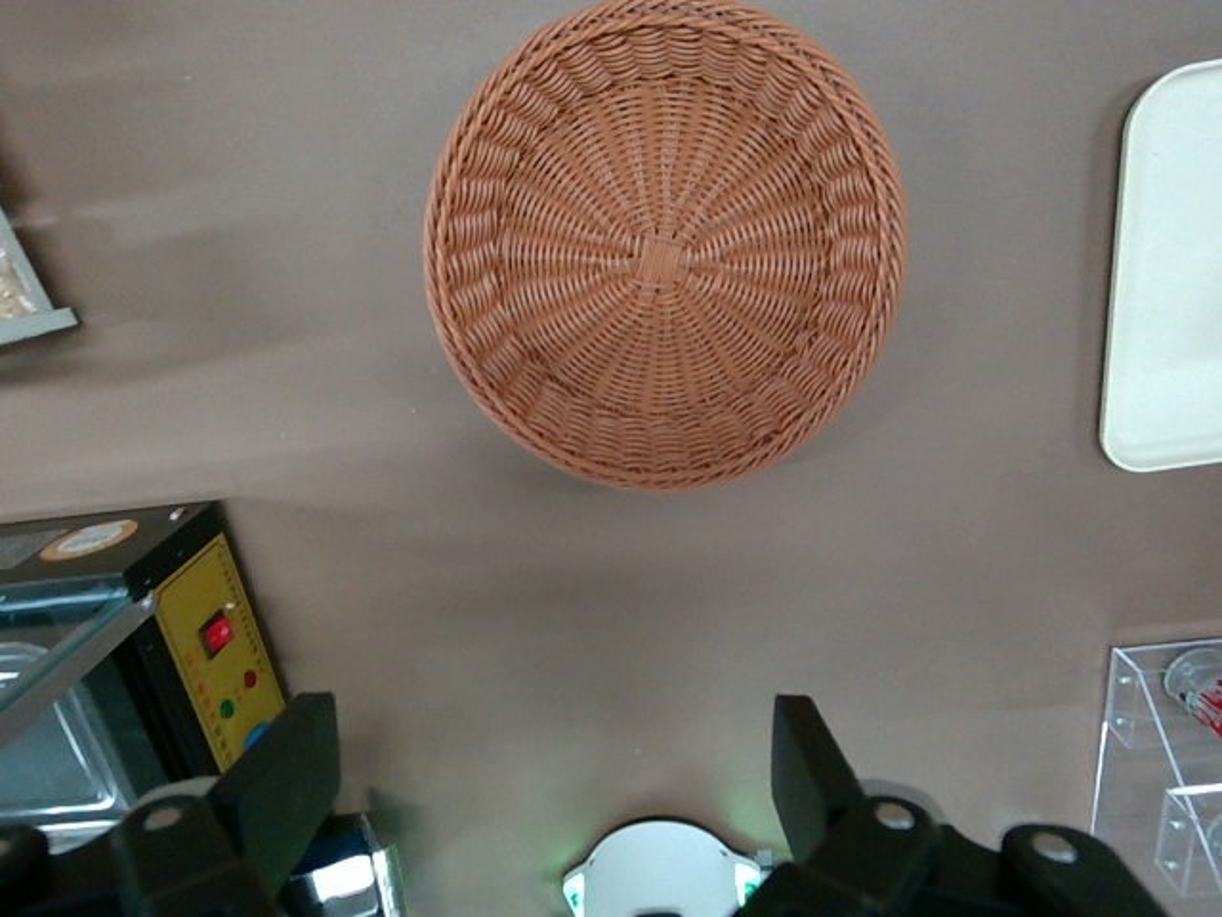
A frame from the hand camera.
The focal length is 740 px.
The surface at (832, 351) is 4.1 cm above the table.
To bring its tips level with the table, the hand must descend 38.9 cm.
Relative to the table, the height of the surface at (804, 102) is 4.0 cm.
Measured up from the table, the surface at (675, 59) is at 2.7 cm.
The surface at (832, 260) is 2.0 cm above the table.
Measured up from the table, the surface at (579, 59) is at 4.2 cm.
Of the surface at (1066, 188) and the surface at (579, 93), the surface at (579, 93) is higher.
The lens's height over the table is 52.1 cm.
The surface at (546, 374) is 1.6 cm above the table.
